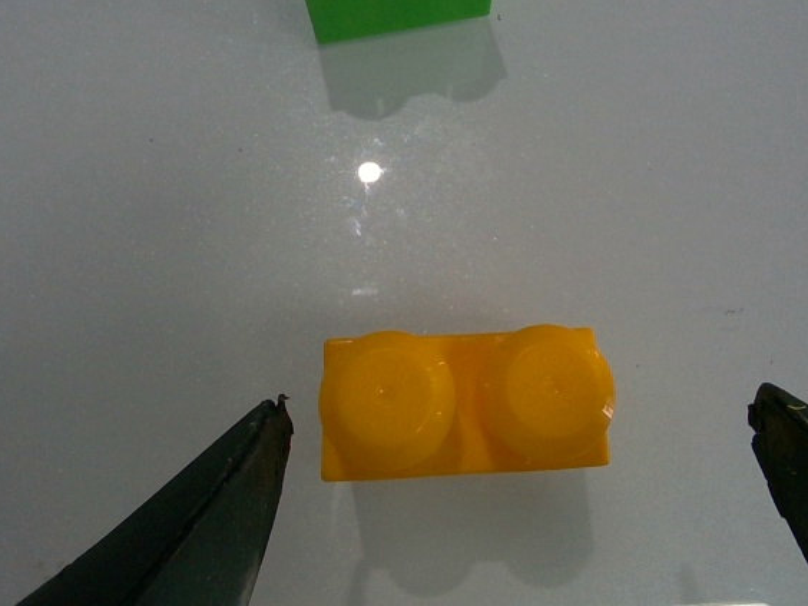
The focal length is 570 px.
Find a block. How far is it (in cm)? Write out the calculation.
Pixel: (517, 401)
Edges: (320, 408), (613, 396)
Size in pixels = √((613 - 320)² + (408 - 396)²) = 293 px
Actual size ≈ 5.8 cm
Depth = focal length × actual size / size in pixels = 570 × 5.8 / 293 = 11.3 cm
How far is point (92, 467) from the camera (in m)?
0.164
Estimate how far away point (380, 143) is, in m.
0.201
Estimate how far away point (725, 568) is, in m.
0.162
